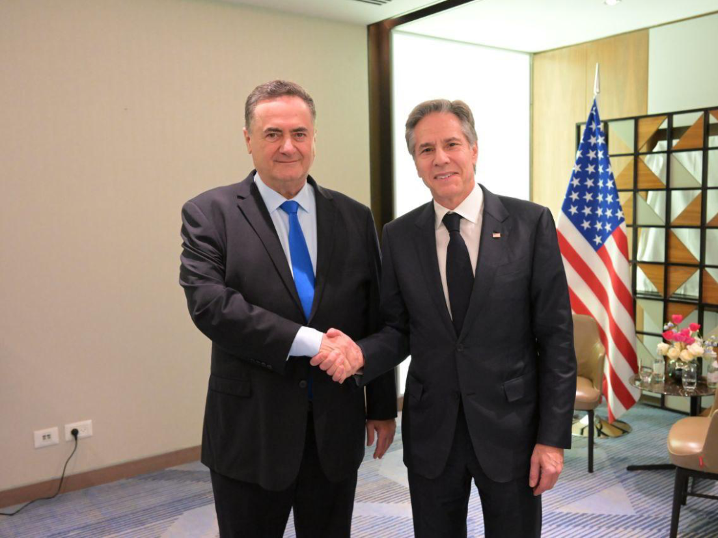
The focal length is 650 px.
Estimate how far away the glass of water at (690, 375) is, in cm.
383.6
